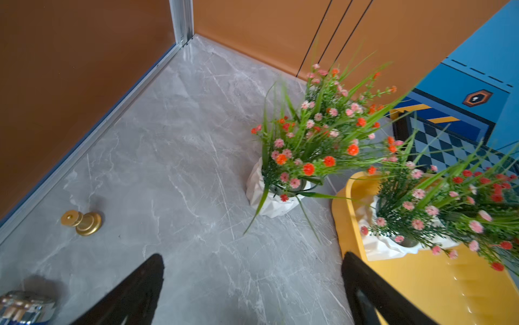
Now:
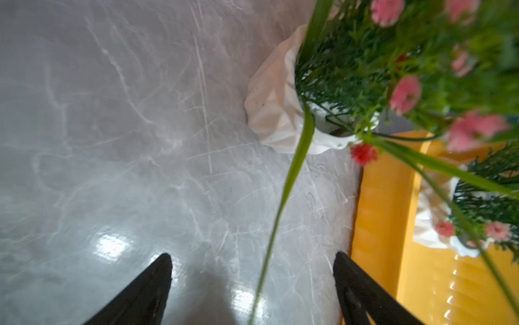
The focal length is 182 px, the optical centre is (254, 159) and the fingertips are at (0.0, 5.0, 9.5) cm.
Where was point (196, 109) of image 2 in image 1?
[221, 203]
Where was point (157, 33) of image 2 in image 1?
[199, 172]
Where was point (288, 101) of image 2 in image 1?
[262, 187]
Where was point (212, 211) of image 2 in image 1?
[238, 265]
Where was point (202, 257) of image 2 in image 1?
[237, 302]
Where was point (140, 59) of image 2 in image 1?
[191, 186]
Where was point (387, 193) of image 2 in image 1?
[345, 225]
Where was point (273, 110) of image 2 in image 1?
[258, 193]
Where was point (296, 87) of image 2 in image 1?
[264, 180]
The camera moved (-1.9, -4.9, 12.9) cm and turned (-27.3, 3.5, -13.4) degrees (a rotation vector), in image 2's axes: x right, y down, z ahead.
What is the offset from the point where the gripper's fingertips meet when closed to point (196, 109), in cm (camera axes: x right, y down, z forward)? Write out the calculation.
In image 1: (221, 203)
Lens distortion: small
Without the rotation = (221, 203) rotated by (27.3, -3.5, 13.4) degrees = (210, 105)
Shift in x = 210 - 196 = 14 px
Pixels from centre = 210 - 254 = -44 px
Depth = (focal length · move right - pixels from centre · move ahead) / shift = (182 · (-1.9) - (-44) · 12.9) / 14 = (-345.8 - (-567.6)) / 14 = 221.8 / 14 = 15.8 cm
Right of the camera ≈ -5.0 cm
Down from the camera ≈ -4.1 cm
Offset = (right, down, depth) - fingertips = (-5.0, -4.1, 15.8) - (0.0, 5.0, 9.5) = (-5.0, -9.1, 6.3) cm
Between the fingers? no
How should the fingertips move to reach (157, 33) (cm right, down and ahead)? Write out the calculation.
In image 1: (199, 172)
Lens distortion: small
Without the rotation = (199, 172) rotated by (27.3, -3.5, 13.4) degrees = (189, 64)
Shift in x = 189 - 157 = 32 px
Pixels from centre = 189 - 254 = -65 px
Depth = (focal length · move right - pixels from centre · move ahead) / shift = (182 · (-1.9) - (-65) · 12.9) / 32 = (-345.8 - (-838.5)) / 32 = 492.7 / 32 = 15.4 cm
Right of the camera ≈ -8.1 cm
Down from the camera ≈ -10.0 cm
Offset = (right, down, depth) - fingertips = (-8.1, -10.0, 15.4) - (0.0, 5.0, 9.5) = (-8.1, -15.0, 5.9) cm
Between the fingers? no
